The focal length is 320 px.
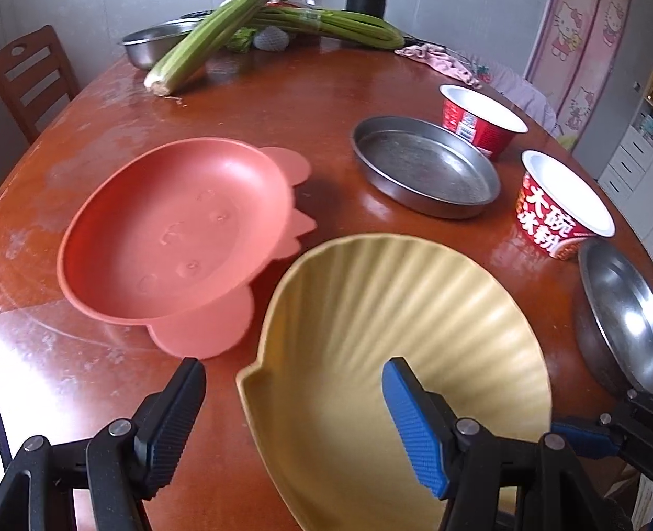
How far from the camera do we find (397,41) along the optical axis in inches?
23.27

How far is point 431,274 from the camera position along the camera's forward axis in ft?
0.51

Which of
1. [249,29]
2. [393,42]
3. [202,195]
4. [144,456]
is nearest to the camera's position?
[144,456]

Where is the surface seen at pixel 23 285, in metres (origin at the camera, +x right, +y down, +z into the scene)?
(-0.202, 0.011, 0.143)

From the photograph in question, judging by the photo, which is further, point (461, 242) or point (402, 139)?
point (402, 139)

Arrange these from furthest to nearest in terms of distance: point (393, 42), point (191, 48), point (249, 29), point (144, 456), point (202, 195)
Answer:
1. point (393, 42)
2. point (249, 29)
3. point (191, 48)
4. point (202, 195)
5. point (144, 456)

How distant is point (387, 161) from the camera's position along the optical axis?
271 mm

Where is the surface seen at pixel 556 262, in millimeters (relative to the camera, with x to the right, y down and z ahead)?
(205, -5, 232)

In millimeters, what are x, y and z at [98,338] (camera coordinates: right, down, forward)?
(-120, 38, 136)

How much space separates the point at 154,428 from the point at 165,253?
126mm

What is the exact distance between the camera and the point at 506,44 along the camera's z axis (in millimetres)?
1116

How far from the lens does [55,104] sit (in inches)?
28.34

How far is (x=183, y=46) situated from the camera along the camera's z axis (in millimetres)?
308

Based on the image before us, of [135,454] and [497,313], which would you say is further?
[497,313]

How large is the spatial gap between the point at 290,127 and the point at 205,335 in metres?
0.24

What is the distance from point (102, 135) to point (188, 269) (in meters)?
0.23

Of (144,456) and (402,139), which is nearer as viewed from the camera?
(144,456)

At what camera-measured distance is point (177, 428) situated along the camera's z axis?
0.08 m

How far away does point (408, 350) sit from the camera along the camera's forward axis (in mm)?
151

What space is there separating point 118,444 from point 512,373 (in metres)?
0.16

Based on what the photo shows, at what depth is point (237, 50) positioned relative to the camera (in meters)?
0.46

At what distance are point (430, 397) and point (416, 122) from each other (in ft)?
0.94

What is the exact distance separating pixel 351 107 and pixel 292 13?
1.033ft
